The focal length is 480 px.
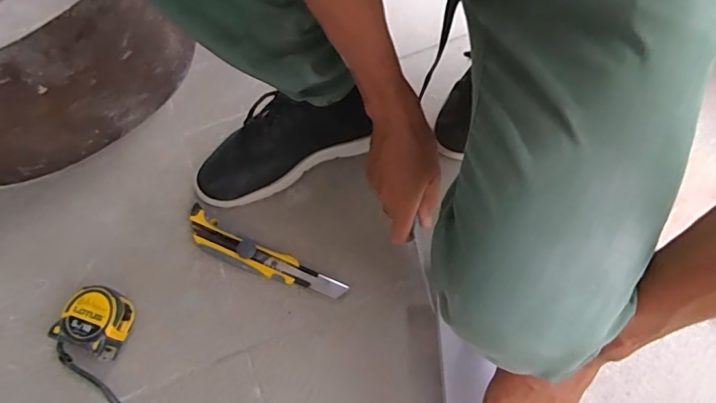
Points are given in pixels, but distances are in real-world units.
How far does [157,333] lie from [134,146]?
0.842ft

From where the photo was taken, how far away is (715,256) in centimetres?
27.4

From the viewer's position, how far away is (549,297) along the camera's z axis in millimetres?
263

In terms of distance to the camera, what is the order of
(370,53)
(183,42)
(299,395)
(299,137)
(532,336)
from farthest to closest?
(183,42) > (299,137) > (299,395) > (370,53) > (532,336)

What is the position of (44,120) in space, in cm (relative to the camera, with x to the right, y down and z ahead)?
(-35.6, -9.2, 53.3)

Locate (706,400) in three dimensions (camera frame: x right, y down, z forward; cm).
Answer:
(33.1, 18.9, 46.7)

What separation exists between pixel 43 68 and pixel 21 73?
0.022 m

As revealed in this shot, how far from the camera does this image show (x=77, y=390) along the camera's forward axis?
48.0 centimetres

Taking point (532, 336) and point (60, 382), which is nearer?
point (532, 336)

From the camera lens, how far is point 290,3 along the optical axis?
45.5 cm

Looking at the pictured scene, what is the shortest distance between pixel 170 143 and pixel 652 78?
529 mm

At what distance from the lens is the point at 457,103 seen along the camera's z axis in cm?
60.7

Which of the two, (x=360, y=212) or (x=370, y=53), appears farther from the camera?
(x=360, y=212)

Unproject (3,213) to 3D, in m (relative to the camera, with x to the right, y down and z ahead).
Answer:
(-0.440, 0.015, 0.576)

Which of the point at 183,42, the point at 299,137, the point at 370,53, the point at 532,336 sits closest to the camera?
the point at 532,336

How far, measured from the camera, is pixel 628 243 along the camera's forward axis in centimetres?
27.9

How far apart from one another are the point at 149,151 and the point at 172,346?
10.23 inches

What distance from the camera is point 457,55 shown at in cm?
69.1

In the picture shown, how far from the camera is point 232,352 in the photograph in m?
0.493

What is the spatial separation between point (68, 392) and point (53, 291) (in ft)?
0.375

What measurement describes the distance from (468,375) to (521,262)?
0.227 m

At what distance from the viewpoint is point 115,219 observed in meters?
0.569

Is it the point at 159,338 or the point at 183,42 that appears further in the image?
the point at 183,42
